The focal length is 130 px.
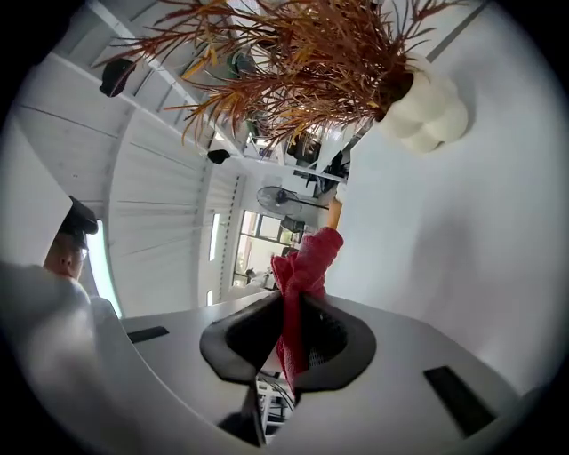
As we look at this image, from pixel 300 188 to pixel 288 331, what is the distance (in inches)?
166.37

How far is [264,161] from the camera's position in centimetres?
126.6

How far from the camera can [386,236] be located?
0.177 m

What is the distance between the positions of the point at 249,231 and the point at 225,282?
2.311 metres

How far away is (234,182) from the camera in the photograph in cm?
403.0

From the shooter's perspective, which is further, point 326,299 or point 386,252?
point 386,252

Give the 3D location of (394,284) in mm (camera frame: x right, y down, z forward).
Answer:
(128, 71, 136)

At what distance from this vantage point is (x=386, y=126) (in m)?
0.104

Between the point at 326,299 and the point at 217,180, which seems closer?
the point at 326,299

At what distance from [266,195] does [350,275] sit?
210.2 centimetres

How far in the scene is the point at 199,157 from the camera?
2.192 m

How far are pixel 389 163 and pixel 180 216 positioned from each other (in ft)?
9.921

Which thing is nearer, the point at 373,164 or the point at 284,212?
the point at 373,164

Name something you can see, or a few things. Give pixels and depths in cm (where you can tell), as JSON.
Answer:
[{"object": "white pot", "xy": [417, 107]}, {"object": "red cloth", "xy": [303, 275], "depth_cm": 10.1}]

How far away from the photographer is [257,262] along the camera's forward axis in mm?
4917

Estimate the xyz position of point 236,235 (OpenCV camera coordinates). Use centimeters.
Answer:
(-192.3, 29.5, 455.8)

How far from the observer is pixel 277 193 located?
2.175 m

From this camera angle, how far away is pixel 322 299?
8.4cm
